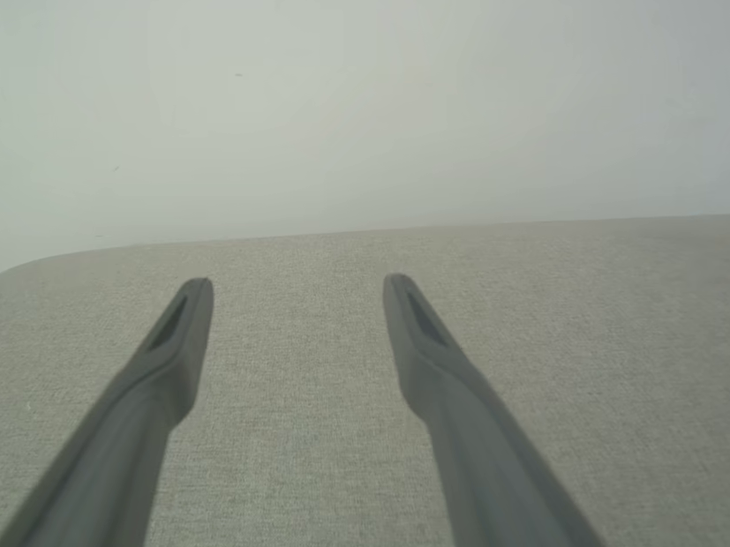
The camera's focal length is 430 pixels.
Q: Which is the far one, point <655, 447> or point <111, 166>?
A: point <111, 166>
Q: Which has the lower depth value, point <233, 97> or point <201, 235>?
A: point <233, 97>
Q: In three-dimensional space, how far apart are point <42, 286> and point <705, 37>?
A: about 0.874 metres
